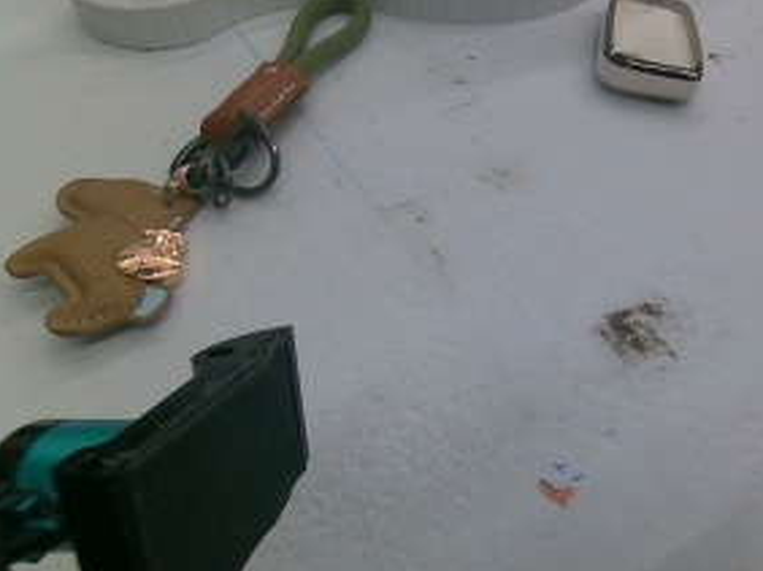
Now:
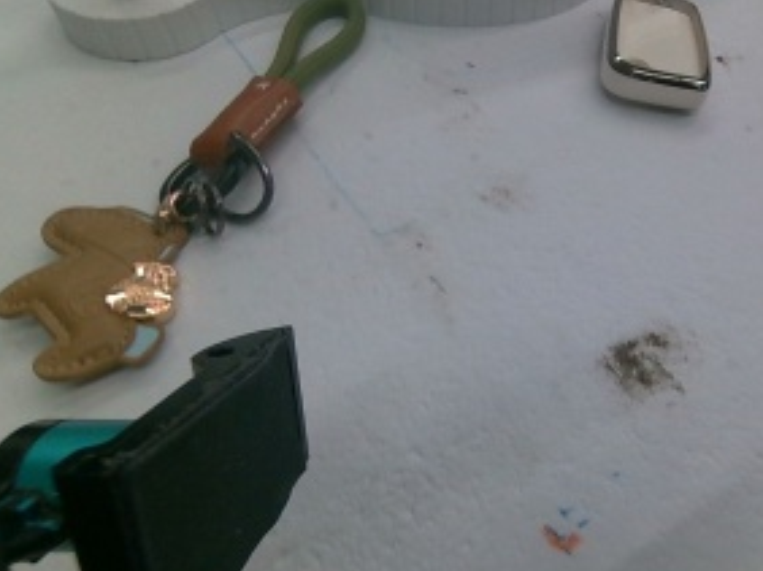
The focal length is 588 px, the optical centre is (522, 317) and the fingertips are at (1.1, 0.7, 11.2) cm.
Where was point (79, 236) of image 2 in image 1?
[92, 204]
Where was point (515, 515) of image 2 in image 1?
[511, 469]
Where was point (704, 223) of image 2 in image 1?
[697, 204]
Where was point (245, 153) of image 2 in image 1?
[254, 130]
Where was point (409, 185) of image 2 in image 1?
[412, 165]
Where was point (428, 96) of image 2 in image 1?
[431, 85]
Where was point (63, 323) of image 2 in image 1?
[75, 282]
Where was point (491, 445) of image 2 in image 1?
[488, 404]
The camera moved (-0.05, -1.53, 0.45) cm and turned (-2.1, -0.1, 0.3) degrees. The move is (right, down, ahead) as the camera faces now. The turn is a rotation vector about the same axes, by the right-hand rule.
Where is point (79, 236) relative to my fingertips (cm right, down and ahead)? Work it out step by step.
Match in image 1: (92, 204)
Lens distortion: small
Without the rotation = (92, 204) rotated by (2.1, 0.1, -0.3) degrees = (90, 184)
Parallax in y = 184 - 236 = -52 px
Pixels from centre = 184 - 317 = -133 px
Depth = (focal length * move down - pixels from centre * move ahead) / parallax = (588 * (-1.53) - (-133) * 0.45) / (-52) = (-899.64 - (-59.85)) / (-52) = -839.79 / (-52) = 16.1 cm
Right of the camera: about -12.3 cm
Down from the camera: about -2.3 cm
From the fingertips = (right, down, depth) - fingertips = (-12.3, -2.3, 16.1) - (1.1, 0.7, 11.2) = (-13.4, -3.0, 4.9) cm
Between the fingers? no
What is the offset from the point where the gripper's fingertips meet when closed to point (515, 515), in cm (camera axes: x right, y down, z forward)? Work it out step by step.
Match in image 1: (511, 469)
Lens distortion: small
Without the rotation = (511, 469) rotated by (2.1, 0.1, -0.3) degrees = (513, 446)
Parallax in y = 446 - 515 = -69 px
Pixels from centre = 446 - 317 = 129 px
Depth = (focal length * move down - pixels from centre * move ahead) / parallax = (588 * (-1.53) - 129 * 0.45) / (-69) = (-899.64 - 58.05) / (-69) = -957.69 / (-69) = 13.9 cm
Right of the camera = (x - centre x) * depth / focal length = (515 - 522) * 13.9 / 588 = -0.2 cm
Down from the camera = (y - centre y) * depth / focal length = (515 - 317) * 13.9 / 588 = 4.7 cm
From the fingertips = (right, down, depth) - fingertips = (-0.2, 4.7, 13.9) - (1.1, 0.7, 11.2) = (-1.3, 4.0, 2.7) cm
Between the fingers? no
